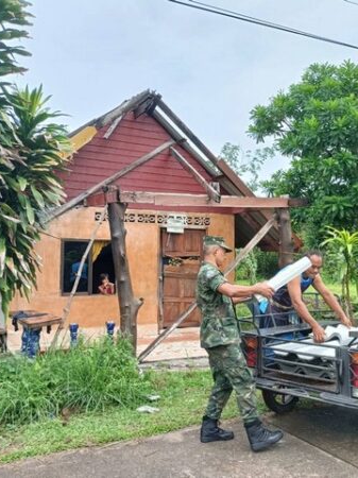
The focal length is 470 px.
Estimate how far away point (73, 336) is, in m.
6.14
